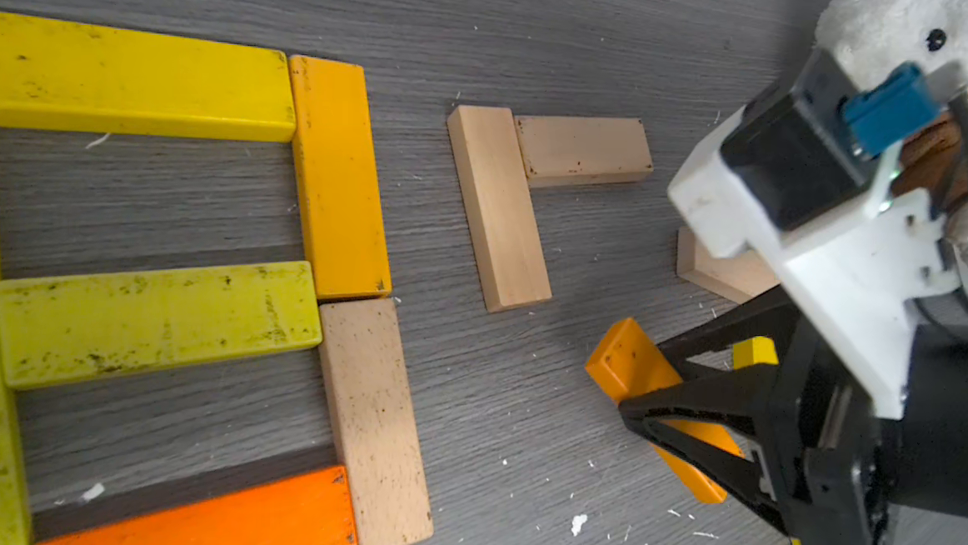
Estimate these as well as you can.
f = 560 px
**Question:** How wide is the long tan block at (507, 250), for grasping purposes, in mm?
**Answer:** 32 millimeters

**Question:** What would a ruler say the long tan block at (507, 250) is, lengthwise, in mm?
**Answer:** 90 millimeters

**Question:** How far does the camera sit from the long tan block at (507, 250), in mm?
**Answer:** 256 millimeters

